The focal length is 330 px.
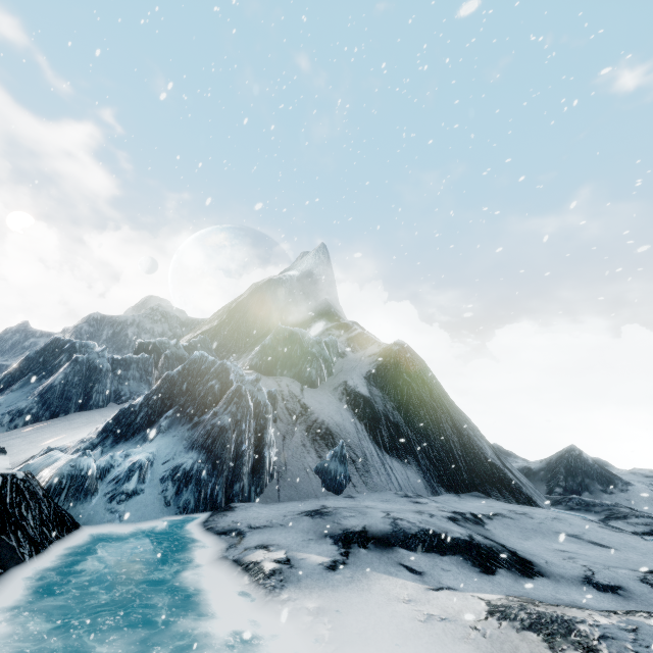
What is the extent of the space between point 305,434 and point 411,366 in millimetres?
10815

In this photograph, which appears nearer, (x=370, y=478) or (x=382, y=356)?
(x=370, y=478)

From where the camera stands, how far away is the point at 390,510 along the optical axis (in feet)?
35.0

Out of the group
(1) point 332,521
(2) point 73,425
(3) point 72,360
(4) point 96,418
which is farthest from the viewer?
(3) point 72,360

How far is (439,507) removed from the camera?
468 inches

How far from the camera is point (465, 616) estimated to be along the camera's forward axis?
5160mm

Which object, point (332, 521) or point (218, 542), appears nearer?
point (218, 542)

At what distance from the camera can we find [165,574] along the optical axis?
628 cm

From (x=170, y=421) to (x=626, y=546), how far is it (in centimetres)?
1623

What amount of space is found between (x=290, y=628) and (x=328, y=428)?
12514 mm

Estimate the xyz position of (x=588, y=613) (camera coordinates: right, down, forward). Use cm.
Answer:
(397, 436, 496)

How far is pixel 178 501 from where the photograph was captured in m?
9.95

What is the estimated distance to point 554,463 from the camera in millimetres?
27719

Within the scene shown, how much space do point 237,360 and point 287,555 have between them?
2752 centimetres

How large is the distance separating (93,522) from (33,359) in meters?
20.0

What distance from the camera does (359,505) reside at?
11836 mm

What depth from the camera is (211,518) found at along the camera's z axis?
938 centimetres

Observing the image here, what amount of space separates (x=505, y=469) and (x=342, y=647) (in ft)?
62.6

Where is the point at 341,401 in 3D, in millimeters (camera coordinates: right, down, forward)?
(915, 4640, 20203)

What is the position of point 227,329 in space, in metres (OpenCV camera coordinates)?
(-11.57, 0.30, 37.97)

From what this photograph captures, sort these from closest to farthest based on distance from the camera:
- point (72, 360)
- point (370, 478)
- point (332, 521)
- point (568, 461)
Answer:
point (332, 521)
point (370, 478)
point (72, 360)
point (568, 461)

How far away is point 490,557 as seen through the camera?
746 centimetres

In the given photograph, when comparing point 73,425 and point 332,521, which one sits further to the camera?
point 73,425
